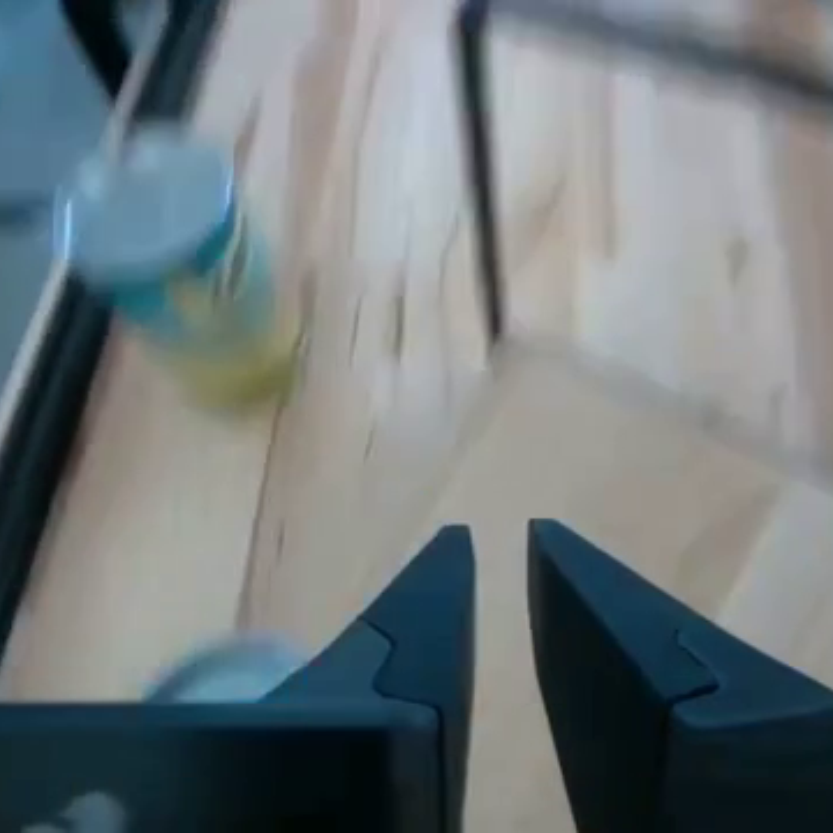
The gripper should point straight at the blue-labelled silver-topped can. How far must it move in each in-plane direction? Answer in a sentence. Jog 10.5 centimetres to the left and 2.7 centimetres up.
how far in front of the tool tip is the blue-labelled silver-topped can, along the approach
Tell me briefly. Around 17.2 centimetres forward.
